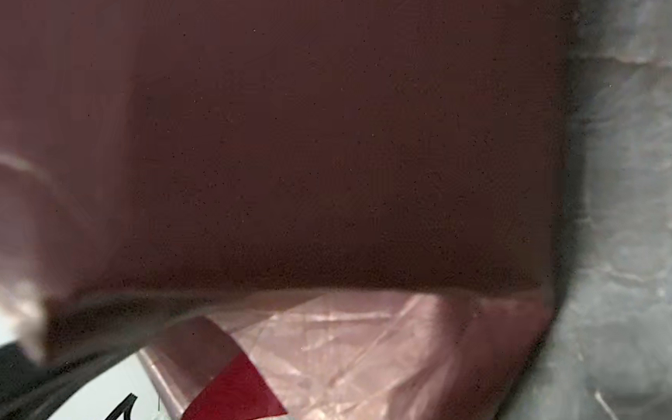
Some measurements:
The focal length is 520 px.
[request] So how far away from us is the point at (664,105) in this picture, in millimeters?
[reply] I'd say 72 millimeters.
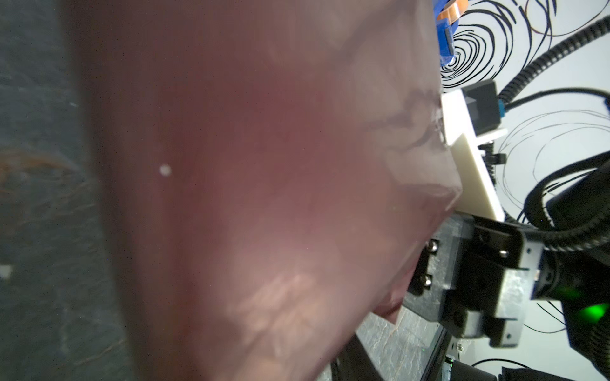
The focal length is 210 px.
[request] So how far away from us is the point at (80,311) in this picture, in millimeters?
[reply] I'd say 73 millimeters.
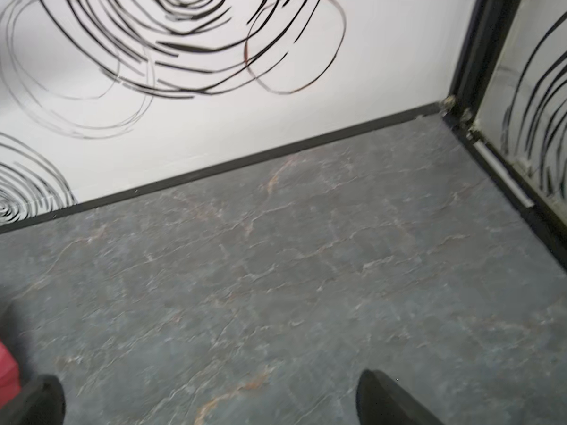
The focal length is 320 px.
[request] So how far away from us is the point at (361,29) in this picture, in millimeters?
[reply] I'd say 414 millimeters.
